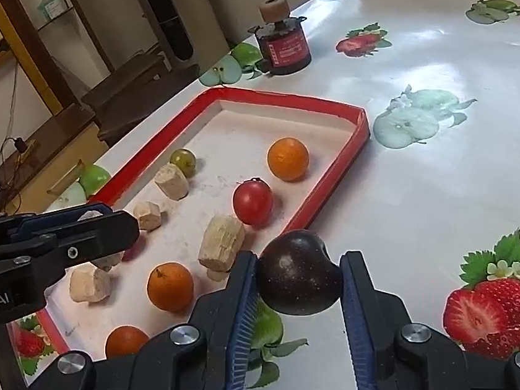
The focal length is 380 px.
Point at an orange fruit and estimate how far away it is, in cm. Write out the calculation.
Pixel: (286, 155)
Opposite edges: (288, 137), (288, 181)
Span in the image = 181 − 137 = 44 px
True span ≈ 3.6 cm
Depth = focal length × true span ÷ span in the image = 380 × 3.6 ÷ 44 = 31.1 cm
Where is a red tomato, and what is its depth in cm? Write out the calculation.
Pixel: (252, 197)
Opposite edges: (253, 178), (253, 225)
Span in the image = 225 − 178 = 47 px
True span ≈ 3.6 cm
Depth = focal length × true span ÷ span in the image = 380 × 3.6 ÷ 47 = 29.1 cm
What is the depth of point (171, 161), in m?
0.358
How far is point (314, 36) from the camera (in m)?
0.526
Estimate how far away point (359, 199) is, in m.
0.288
